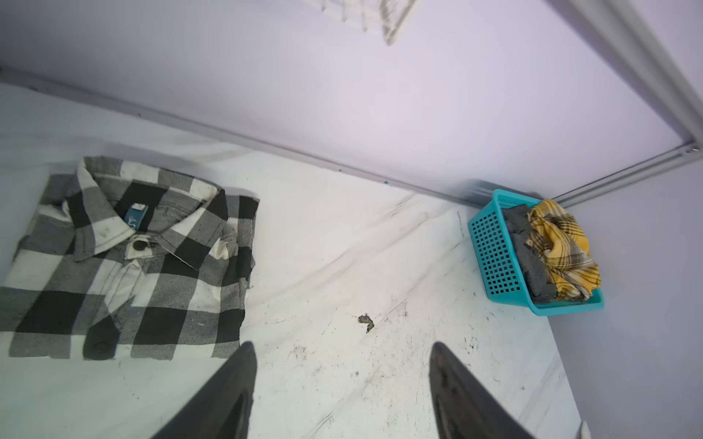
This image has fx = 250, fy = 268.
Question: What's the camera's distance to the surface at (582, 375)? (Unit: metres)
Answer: 0.62 m.

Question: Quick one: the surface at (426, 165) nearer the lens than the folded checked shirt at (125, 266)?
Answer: No.

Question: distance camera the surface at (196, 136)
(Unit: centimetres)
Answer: 40 cm.

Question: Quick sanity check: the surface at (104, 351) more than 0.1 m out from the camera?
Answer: Yes.

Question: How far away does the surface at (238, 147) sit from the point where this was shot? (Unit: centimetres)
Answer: 43 cm.

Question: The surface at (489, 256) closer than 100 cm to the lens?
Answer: Yes.

